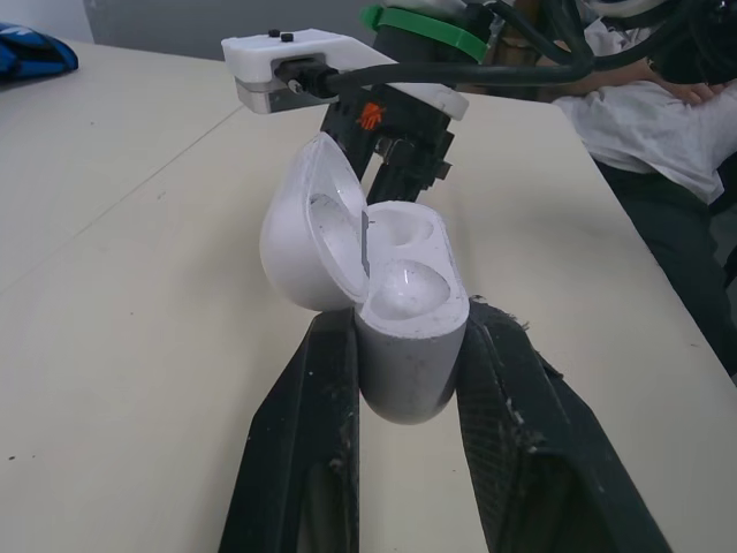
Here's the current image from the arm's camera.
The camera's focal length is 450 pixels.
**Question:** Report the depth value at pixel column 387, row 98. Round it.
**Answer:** about 8 in

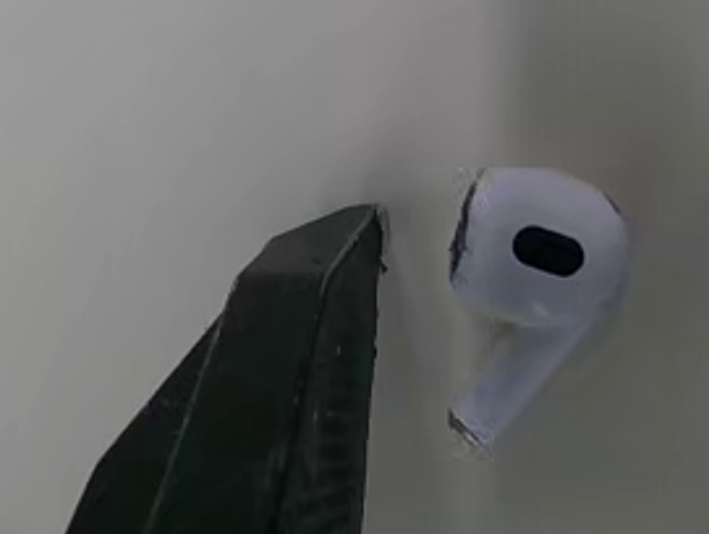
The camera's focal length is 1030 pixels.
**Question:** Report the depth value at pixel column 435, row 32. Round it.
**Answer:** about 4 in

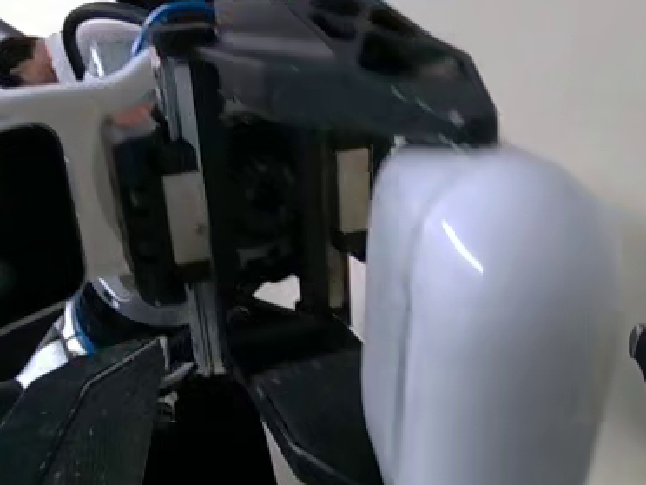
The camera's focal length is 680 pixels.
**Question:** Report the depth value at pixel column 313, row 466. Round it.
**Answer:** about 4 in

